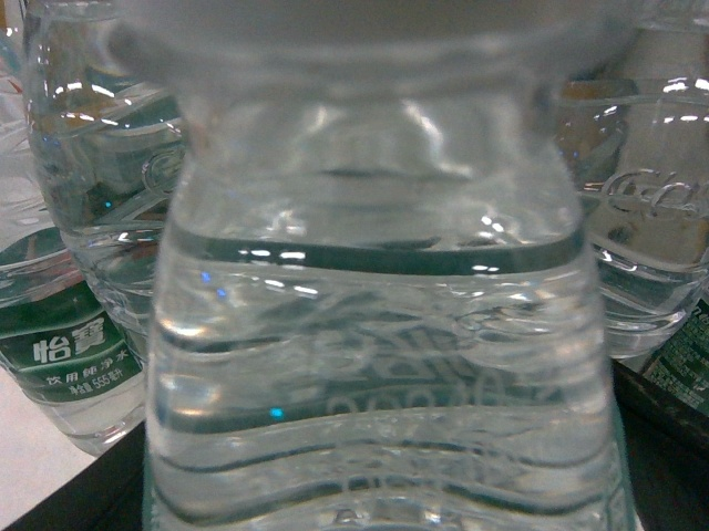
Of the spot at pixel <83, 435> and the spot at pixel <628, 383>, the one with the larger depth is the spot at pixel <83, 435>.
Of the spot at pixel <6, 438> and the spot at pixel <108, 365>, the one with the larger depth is the spot at pixel <6, 438>.
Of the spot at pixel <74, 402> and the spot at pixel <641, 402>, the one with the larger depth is the spot at pixel <74, 402>.
